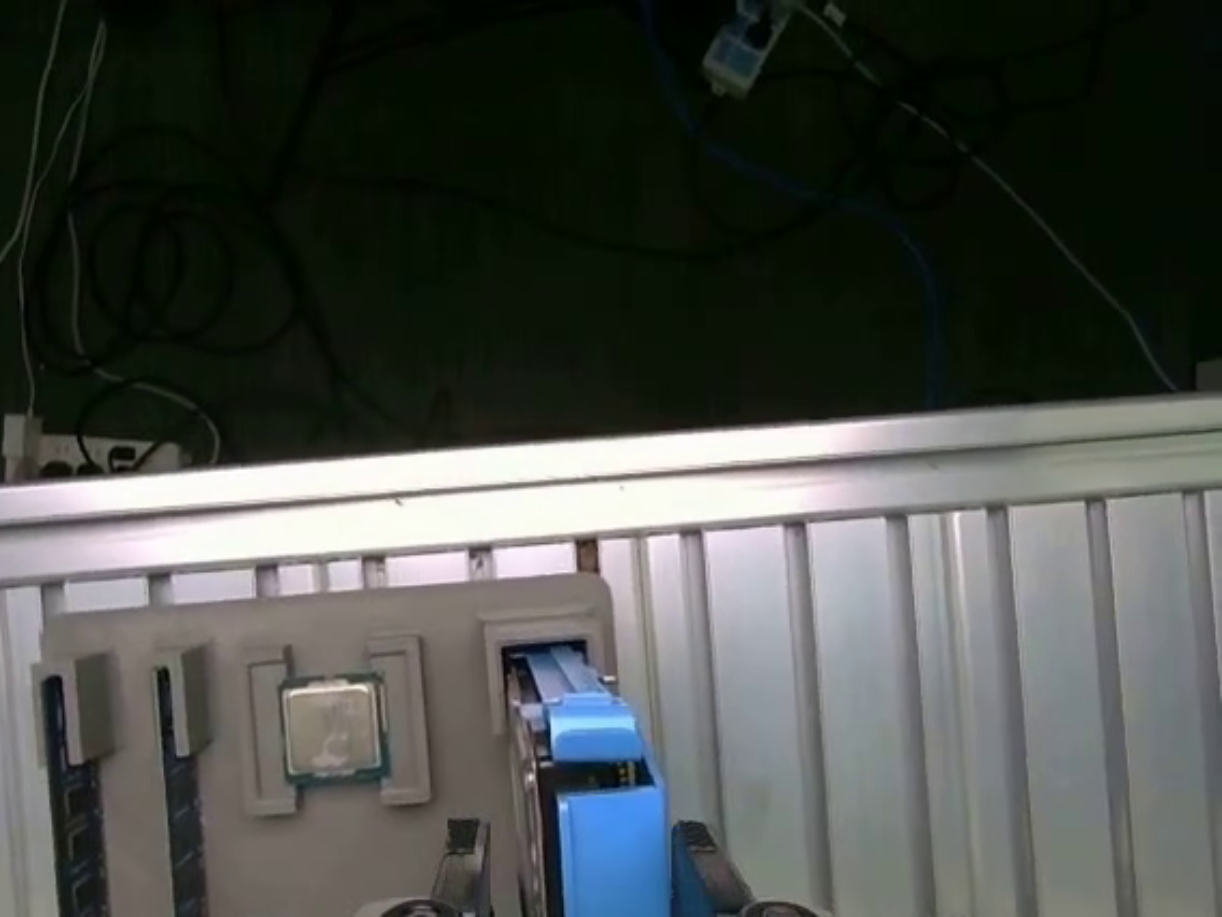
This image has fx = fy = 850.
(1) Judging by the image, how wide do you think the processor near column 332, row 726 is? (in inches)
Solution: 1.4 inches.
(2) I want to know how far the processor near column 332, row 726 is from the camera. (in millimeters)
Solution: 296 millimeters.
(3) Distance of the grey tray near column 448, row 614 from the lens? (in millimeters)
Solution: 311 millimeters.
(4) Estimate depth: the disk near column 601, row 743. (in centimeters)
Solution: 15.5 centimeters.
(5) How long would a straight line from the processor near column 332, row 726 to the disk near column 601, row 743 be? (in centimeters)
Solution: 16.6 centimeters.
